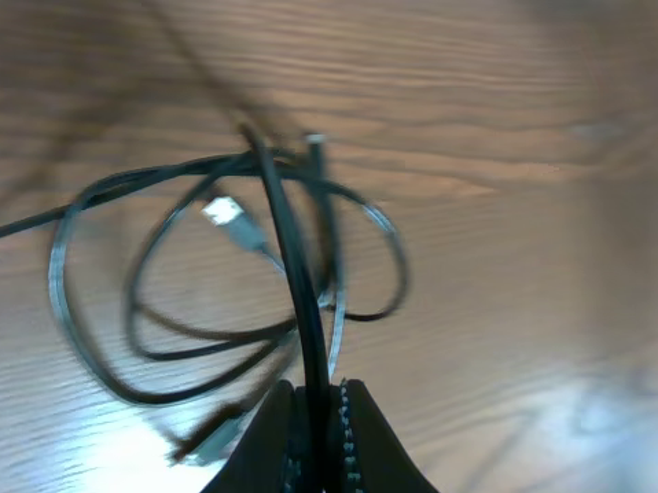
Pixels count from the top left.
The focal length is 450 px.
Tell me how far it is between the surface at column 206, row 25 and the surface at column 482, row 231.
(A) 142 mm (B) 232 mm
B

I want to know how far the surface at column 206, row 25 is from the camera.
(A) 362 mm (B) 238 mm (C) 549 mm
B

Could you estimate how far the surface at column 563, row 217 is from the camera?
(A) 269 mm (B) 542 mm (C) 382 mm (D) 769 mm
C

